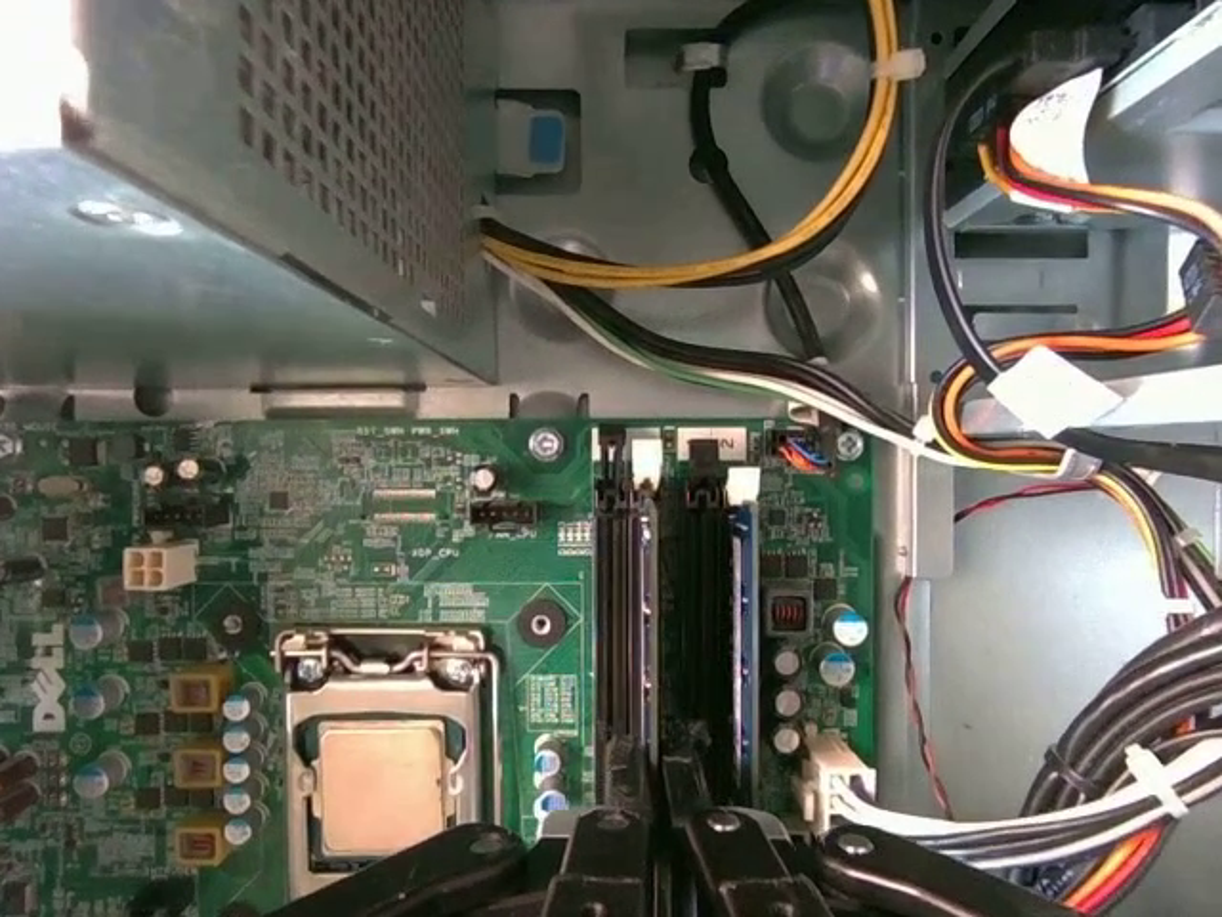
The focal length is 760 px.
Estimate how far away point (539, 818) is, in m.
0.181
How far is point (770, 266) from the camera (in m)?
0.152
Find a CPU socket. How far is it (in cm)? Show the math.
Position in the image: (382, 765)
Endpoints: (286, 763), (499, 750)
Apparent size = √((499 − 286)² + (763 − 750)²) = 213 px
Real size ≈ 5.0 cm
Distance = focal length × real size / apparent size = 760 × 5.0 / 213 = 17.8 cm
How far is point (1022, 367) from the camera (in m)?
0.112
